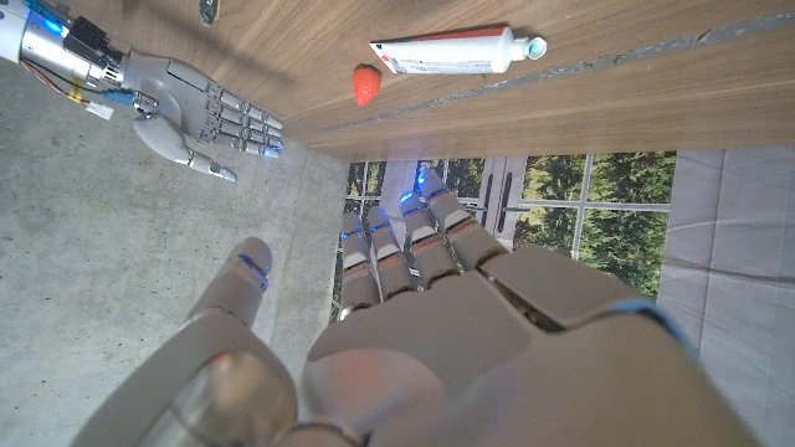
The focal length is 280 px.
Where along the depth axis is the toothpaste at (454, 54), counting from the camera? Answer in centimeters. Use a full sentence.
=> The estimated depth of the toothpaste at (454, 54) from the camera is 29.4 cm.
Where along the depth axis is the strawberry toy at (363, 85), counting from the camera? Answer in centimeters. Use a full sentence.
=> The estimated depth of the strawberry toy at (363, 85) from the camera is 39.8 cm.
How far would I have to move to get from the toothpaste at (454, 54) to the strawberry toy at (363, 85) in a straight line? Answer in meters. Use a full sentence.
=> distance from the toothpaste at (454, 54) to the strawberry toy at (363, 85) is roughly 0.150 m
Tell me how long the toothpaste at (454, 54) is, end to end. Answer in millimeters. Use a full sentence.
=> A ruler laid along the toothpaste at (454, 54) would read about 185 mm.
